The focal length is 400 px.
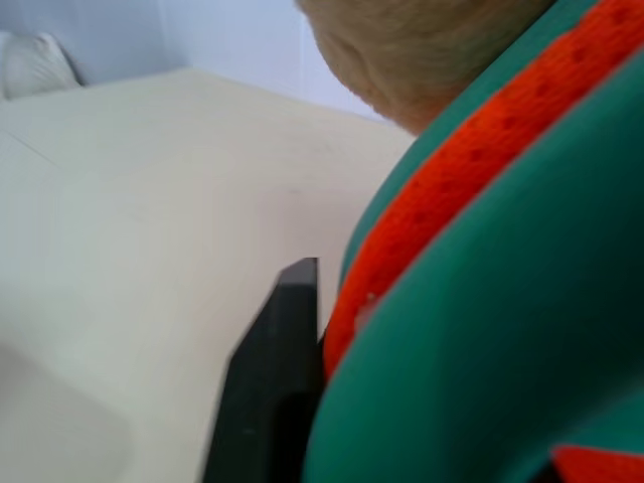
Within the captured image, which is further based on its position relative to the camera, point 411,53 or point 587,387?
point 411,53

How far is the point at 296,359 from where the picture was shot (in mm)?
65

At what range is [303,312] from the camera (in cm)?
7.1

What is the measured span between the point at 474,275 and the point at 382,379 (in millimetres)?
20

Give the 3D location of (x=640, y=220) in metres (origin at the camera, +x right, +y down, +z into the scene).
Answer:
(0.040, -0.003, 0.048)

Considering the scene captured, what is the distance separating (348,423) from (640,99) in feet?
0.185

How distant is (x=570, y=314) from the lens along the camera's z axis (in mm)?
54

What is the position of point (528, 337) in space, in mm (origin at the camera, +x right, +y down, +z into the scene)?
(30, 13, 55)

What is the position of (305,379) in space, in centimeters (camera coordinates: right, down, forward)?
(-0.2, 2.2, 6.4)

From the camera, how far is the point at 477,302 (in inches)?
2.19

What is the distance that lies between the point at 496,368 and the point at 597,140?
3.3 centimetres

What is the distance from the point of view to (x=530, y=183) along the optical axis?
0.053 metres

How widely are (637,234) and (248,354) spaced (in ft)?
0.195

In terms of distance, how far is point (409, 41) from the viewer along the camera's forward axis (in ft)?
0.259

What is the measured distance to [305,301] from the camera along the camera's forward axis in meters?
0.074

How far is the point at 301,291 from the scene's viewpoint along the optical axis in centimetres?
7.7

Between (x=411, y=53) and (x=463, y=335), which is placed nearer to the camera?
(x=463, y=335)

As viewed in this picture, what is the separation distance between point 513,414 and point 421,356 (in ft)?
0.050

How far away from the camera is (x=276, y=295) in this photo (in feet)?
0.254
